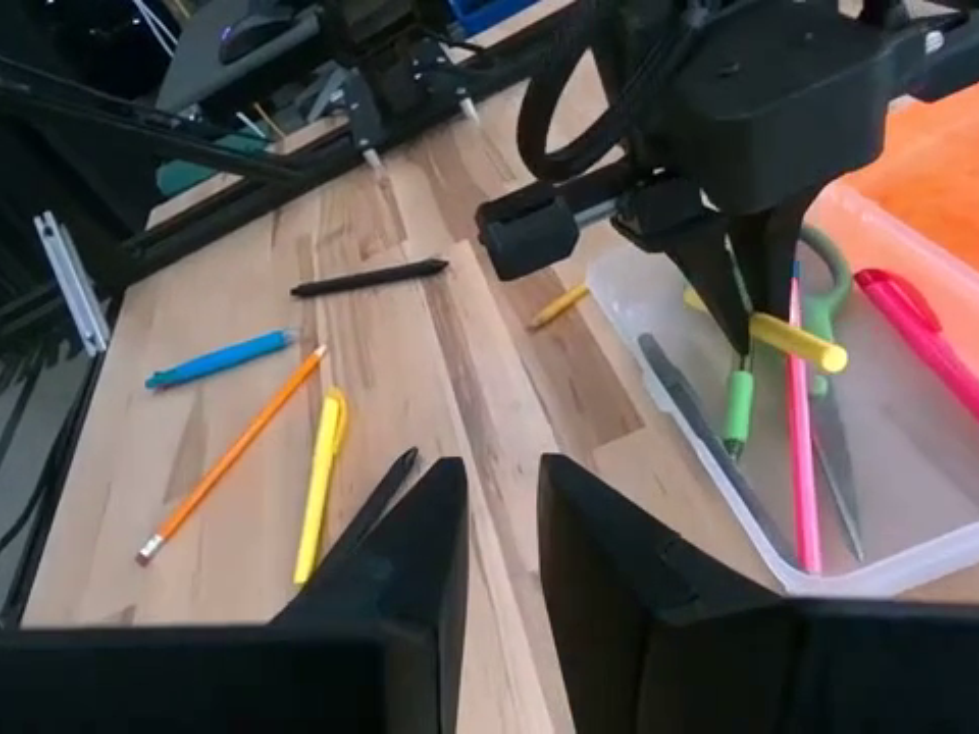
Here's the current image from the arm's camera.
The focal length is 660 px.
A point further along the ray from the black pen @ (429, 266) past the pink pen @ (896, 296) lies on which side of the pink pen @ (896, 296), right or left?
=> Right.
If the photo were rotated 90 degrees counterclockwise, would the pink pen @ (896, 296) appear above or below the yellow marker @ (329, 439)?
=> Above.
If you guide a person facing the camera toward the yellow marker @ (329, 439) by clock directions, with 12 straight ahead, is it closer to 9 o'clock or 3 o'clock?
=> 3 o'clock.
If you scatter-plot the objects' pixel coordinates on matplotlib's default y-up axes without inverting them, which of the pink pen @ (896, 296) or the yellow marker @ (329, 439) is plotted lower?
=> The pink pen.
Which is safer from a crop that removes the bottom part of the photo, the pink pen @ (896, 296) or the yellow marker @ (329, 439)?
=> The pink pen.
